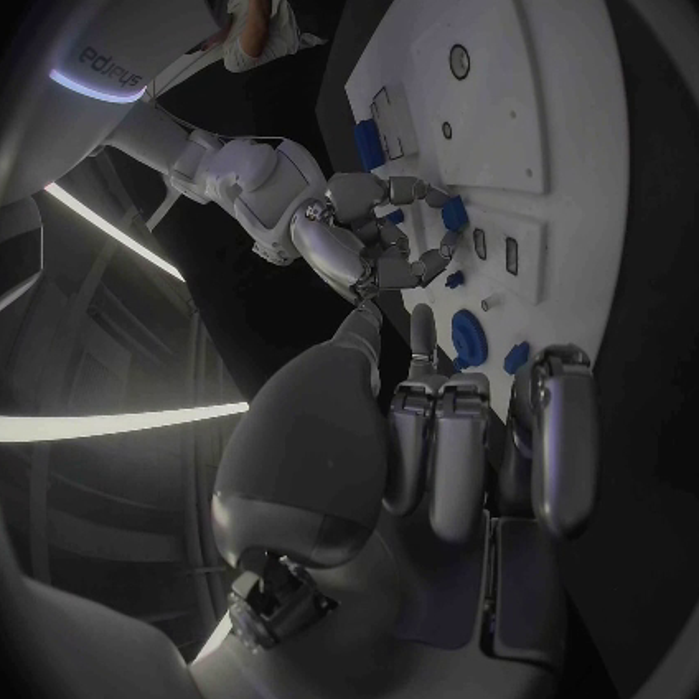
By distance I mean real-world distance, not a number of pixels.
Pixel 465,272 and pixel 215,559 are 2.837m apart.
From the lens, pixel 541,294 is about 0.125m away.
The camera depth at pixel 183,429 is 2.303m.
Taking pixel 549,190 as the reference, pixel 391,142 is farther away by 0.128m.
